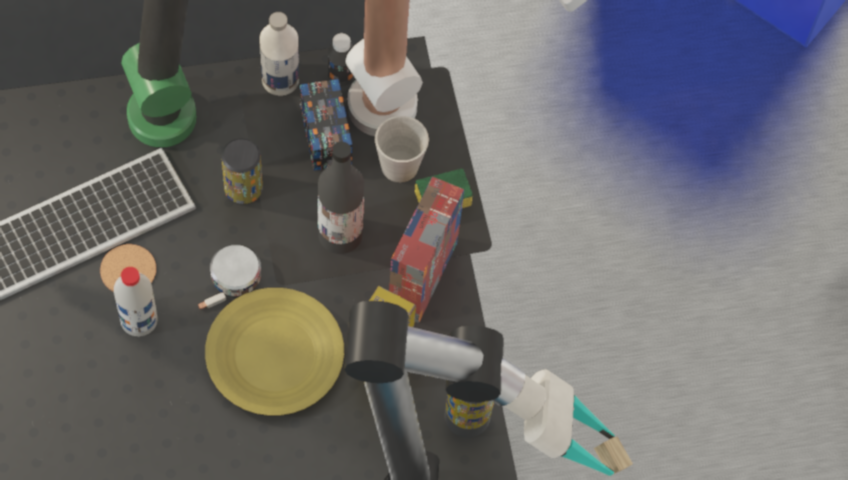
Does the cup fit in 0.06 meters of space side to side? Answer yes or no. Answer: no
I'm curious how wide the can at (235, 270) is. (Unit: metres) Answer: 0.08
